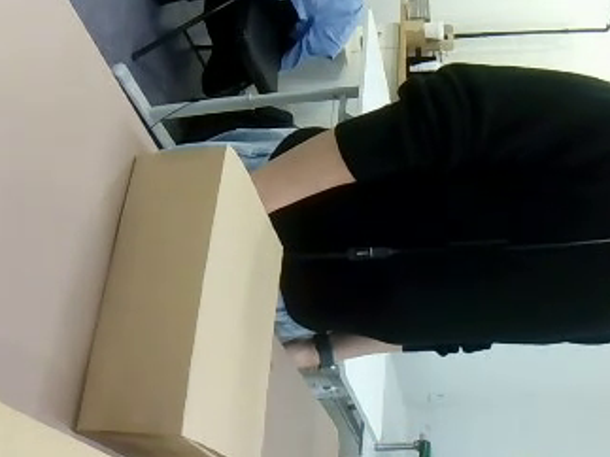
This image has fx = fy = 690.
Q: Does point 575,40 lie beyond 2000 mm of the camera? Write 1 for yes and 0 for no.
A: 1
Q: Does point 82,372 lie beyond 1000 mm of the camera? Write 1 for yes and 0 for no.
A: 0
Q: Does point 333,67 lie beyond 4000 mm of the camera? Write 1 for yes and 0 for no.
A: 0
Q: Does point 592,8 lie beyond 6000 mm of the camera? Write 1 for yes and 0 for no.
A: 0
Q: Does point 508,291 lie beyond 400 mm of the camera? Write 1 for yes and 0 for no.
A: 1
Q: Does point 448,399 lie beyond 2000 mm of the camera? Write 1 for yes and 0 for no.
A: 1
